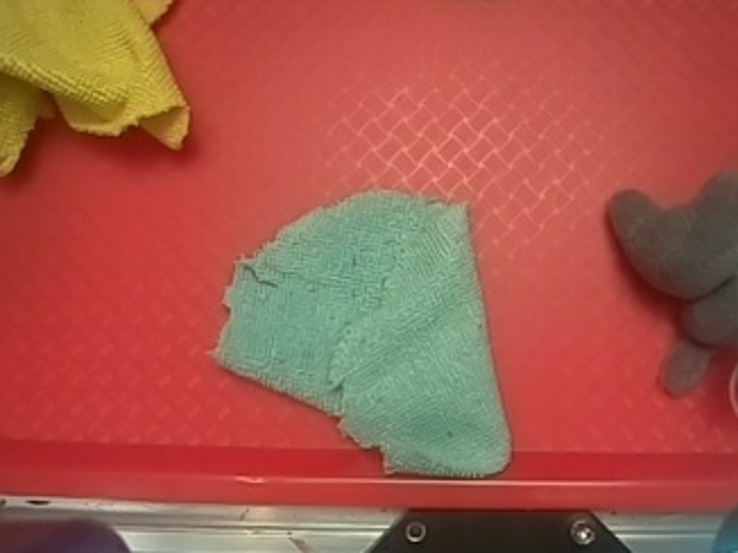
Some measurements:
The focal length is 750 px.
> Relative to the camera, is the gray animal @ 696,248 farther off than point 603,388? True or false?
false
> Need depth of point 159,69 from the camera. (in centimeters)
27.8 centimeters.
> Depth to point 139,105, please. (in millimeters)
The camera is 278 millimeters from point 139,105.
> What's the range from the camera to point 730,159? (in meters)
Close to 0.284 meters.
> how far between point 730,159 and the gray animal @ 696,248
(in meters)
Roughly 0.063 meters in a straight line.
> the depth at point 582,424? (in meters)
Point 582,424 sits about 0.281 meters away.
